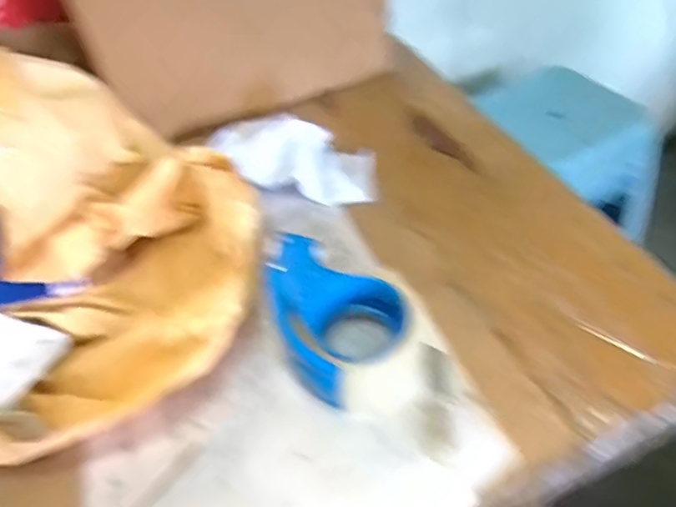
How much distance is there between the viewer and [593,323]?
50.3 cm

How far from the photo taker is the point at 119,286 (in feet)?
1.776

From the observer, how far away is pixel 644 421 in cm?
44.1

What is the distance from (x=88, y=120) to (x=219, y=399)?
0.290 metres

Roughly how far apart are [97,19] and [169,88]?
108 millimetres

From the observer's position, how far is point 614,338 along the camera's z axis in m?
0.491

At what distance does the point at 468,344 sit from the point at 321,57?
1.496 feet

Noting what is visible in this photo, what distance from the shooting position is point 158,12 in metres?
0.598

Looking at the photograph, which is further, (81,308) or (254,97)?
(254,97)

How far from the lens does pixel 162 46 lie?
2.036ft

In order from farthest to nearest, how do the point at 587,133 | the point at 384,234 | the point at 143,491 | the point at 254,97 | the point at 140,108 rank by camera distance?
the point at 587,133
the point at 254,97
the point at 140,108
the point at 384,234
the point at 143,491

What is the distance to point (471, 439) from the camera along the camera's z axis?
44.0 cm

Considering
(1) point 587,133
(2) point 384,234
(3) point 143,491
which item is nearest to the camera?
(3) point 143,491

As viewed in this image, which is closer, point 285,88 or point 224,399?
point 224,399

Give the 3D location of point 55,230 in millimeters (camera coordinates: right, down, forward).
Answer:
(-243, -20, 501)

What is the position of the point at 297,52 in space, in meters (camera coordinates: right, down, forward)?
(-0.052, -0.258, 0.747)

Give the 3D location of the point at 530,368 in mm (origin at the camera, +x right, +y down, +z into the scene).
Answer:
(158, 95, 478)

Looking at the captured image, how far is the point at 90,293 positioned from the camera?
1.736 ft

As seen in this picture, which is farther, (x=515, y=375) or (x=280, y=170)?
(x=280, y=170)

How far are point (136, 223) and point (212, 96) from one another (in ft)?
0.799

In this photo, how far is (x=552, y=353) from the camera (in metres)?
0.489

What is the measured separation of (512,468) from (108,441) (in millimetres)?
311

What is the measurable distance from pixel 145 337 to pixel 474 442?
0.272 m
